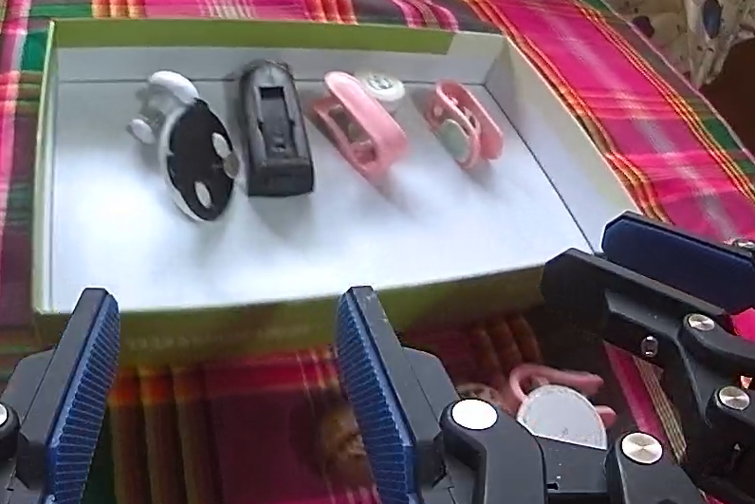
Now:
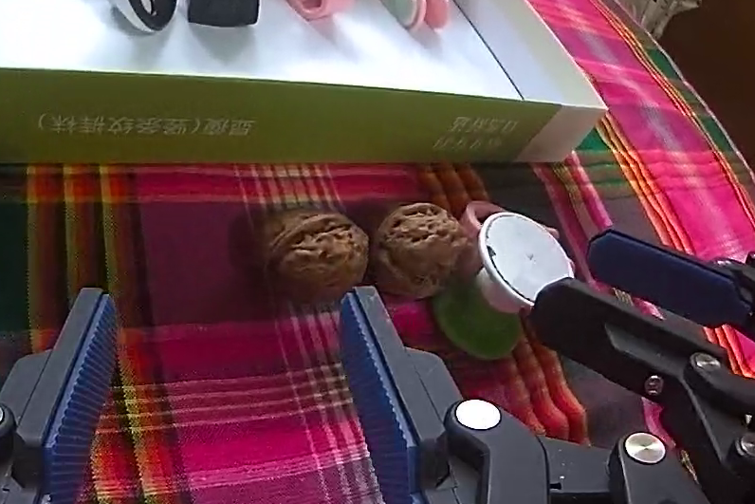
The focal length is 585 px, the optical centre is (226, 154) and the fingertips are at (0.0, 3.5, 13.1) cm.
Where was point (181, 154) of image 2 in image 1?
[246, 350]
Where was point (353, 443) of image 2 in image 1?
out of view
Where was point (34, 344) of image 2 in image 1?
out of view
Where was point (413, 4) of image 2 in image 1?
[466, 141]
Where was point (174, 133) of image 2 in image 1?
[238, 339]
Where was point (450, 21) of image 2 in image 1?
[504, 149]
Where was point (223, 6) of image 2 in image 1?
[280, 182]
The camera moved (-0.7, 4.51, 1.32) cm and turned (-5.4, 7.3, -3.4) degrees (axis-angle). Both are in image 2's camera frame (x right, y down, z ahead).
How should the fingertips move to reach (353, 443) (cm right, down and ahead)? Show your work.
Match in image 1: out of view, so can't triangulate
Depth ≈ 13.2 cm
Right of the camera ≈ 3.2 cm
Down from the camera ≈ 7.3 cm
From the fingertips = (right, down, depth) - fingertips = (3.2, 7.3, 13.2) - (0.0, 3.5, 13.1) = (3.2, 3.8, 0.1) cm
Between the fingers? no
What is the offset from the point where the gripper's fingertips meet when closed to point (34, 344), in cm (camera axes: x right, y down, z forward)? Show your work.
Match in image 1: out of view, so can't triangulate
Depth ≈ 12.9 cm
Right of the camera ≈ -4.6 cm
Down from the camera ≈ 4.5 cm
From the fingertips = (right, down, depth) - fingertips = (-4.6, 4.5, 12.9) - (0.0, 3.5, 13.1) = (-4.6, 1.0, -0.2) cm
Between the fingers? maybe
